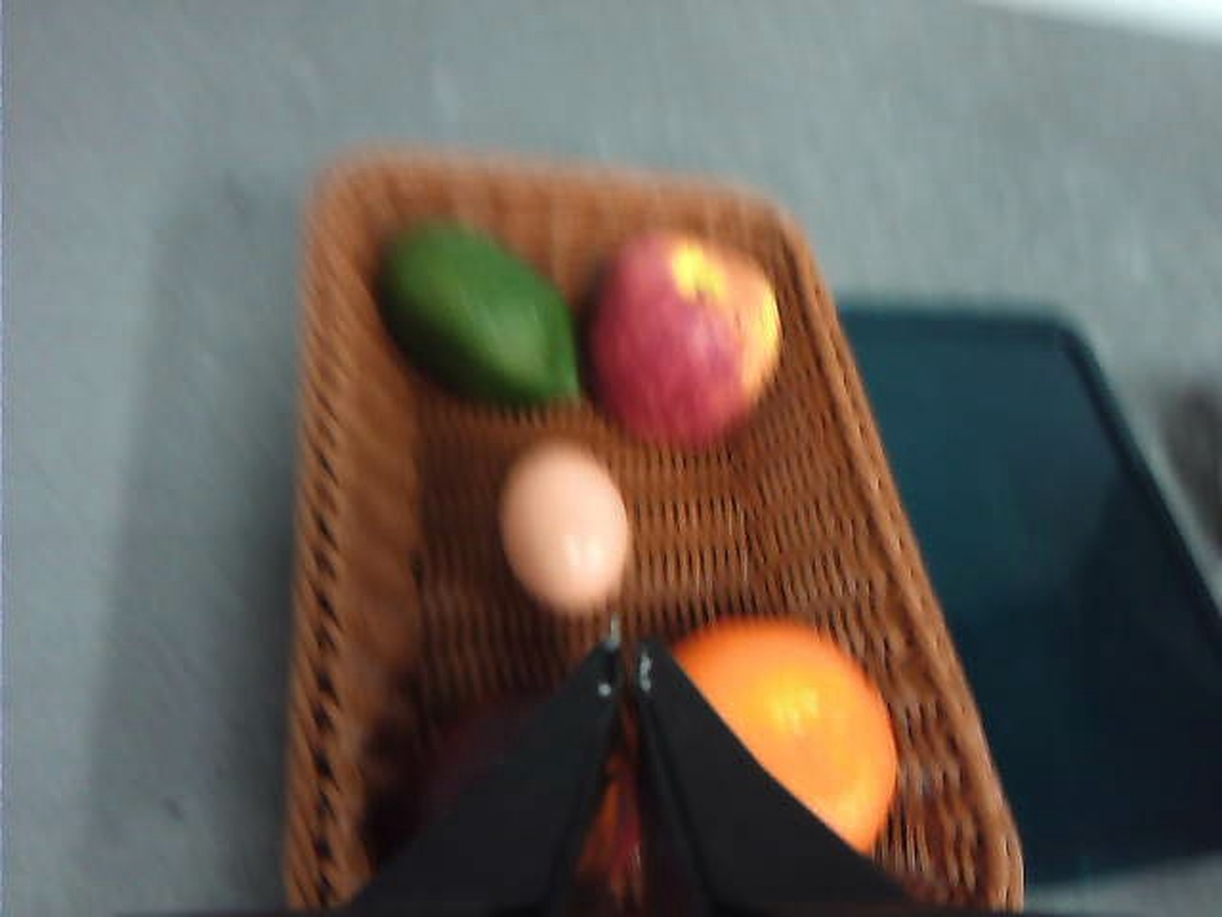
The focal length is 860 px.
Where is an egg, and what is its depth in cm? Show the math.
Pixel: (566, 535)
Opposite edges: (501, 529), (629, 529)
Size in the image = 629 − 501 = 128 px
Actual size ≈ 4.2 cm
Distance from the camera = focal length × actual size ÷ size in the image = 860 × 4.2 ÷ 128 = 28.2 cm
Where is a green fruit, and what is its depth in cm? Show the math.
Pixel: (478, 319)
Opposite edges: (389, 254), (577, 391)
Size in the image = √((577 − 389)² + (391 − 254)²) = 233 px
Actual size ≈ 8.3 cm
Distance from the camera = focal length × actual size ÷ size in the image = 860 × 8.3 ÷ 233 = 30.6 cm
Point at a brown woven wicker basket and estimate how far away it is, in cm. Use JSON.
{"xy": [783, 520], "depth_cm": 32.6}
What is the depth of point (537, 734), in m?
0.097
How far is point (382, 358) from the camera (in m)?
0.314
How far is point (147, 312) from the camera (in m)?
0.324
